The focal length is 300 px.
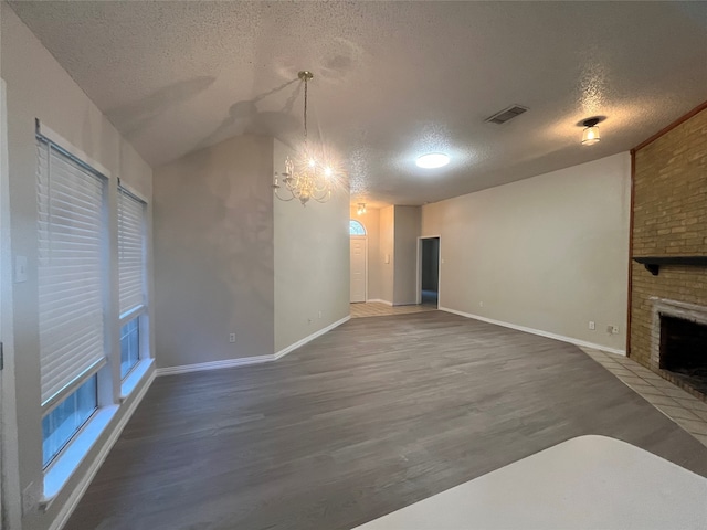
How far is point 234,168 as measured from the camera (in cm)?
360

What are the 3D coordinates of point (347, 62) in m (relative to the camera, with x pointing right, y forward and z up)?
(-0.04, 2.11, 1.44)

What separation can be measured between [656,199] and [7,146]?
221 inches

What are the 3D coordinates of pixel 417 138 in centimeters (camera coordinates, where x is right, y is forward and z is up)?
(75, 352, 150)

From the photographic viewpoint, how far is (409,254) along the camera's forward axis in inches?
331

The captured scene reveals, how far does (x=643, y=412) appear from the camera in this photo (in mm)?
2635

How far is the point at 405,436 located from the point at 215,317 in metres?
2.52

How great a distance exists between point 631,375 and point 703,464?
5.76 ft

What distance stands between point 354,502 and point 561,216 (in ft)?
17.0

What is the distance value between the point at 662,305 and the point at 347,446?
156 inches

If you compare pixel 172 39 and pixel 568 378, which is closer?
pixel 172 39

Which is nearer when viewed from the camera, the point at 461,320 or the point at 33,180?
the point at 33,180

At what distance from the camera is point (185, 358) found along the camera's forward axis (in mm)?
3518

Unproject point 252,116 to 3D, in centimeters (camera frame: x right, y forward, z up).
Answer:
(-104, 304, 152)

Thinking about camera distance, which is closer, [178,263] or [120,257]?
[120,257]

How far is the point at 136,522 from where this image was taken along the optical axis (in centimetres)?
154

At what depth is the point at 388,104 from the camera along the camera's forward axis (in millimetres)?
2707

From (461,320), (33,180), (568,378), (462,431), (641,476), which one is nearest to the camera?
(641,476)

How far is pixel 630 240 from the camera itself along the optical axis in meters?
4.05

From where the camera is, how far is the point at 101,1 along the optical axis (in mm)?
1364

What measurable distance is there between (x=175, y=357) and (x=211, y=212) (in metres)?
1.75

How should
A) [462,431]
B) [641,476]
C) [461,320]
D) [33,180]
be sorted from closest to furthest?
1. [641,476]
2. [33,180]
3. [462,431]
4. [461,320]

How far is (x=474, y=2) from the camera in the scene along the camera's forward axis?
162 centimetres
